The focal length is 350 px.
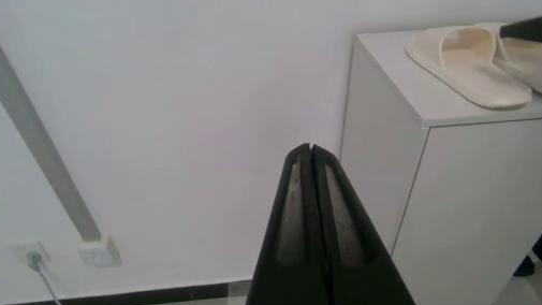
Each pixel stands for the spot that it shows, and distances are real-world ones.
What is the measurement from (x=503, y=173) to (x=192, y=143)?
0.431m

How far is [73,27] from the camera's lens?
0.460m

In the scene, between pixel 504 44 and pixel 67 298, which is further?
pixel 67 298

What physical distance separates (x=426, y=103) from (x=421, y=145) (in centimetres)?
4.0

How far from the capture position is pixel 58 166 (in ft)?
1.864

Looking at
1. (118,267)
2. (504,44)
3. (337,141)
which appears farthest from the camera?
(118,267)

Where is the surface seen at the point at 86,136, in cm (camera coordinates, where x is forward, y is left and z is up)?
(54.9, 28.3, 2.3)

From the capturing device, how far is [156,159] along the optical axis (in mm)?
585

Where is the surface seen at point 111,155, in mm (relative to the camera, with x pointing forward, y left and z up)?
(572, 257, -5)

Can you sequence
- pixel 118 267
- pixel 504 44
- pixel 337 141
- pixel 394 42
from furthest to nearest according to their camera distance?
1. pixel 118 267
2. pixel 337 141
3. pixel 394 42
4. pixel 504 44

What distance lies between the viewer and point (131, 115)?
1.758 feet

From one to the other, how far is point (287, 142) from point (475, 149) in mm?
322

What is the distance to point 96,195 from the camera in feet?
2.028

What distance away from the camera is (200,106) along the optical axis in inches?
21.23

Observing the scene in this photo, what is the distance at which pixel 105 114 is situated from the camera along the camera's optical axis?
1.741 ft

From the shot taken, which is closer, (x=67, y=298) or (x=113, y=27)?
(x=113, y=27)

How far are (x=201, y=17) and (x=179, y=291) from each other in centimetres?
60.7

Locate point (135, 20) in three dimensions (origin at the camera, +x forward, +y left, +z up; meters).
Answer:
(0.462, 0.172, 0.168)

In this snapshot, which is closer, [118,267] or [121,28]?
[121,28]

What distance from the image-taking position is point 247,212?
679mm

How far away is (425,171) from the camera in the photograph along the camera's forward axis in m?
0.319

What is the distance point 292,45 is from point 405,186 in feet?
0.860

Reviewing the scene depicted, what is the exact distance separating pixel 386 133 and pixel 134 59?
0.346m
